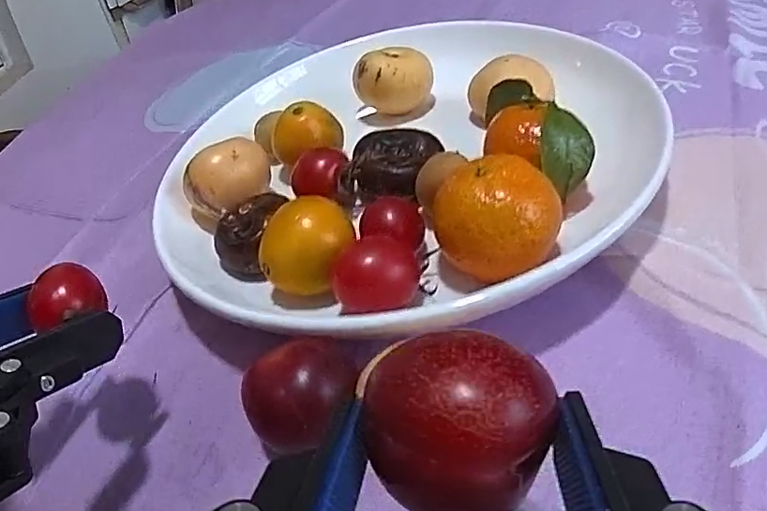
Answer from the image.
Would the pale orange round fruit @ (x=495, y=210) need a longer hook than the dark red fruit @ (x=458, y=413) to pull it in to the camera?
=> yes
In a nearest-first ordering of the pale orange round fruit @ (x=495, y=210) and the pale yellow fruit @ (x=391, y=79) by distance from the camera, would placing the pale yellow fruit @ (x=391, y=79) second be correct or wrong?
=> correct
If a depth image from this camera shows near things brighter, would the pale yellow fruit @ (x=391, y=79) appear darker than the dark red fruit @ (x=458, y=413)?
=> yes
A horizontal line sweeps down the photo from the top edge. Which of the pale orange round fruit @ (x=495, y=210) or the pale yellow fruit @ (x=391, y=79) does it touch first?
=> the pale yellow fruit
